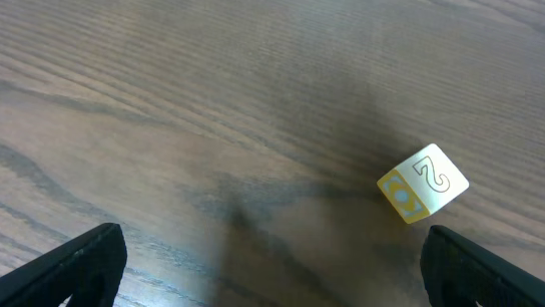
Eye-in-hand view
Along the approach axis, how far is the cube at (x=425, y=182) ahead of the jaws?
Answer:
about 70 mm
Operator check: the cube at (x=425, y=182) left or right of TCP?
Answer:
right
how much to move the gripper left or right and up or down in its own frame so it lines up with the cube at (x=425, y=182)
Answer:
right: 82 mm / down: 29 mm
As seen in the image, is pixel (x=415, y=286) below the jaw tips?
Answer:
yes
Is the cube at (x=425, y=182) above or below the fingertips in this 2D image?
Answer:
above
